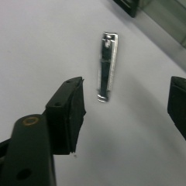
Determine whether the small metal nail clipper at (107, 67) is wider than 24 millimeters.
Nope.
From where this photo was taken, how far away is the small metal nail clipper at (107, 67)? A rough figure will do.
Depth: 136 millimeters.
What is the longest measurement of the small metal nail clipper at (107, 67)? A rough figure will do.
Maybe 58 millimeters.
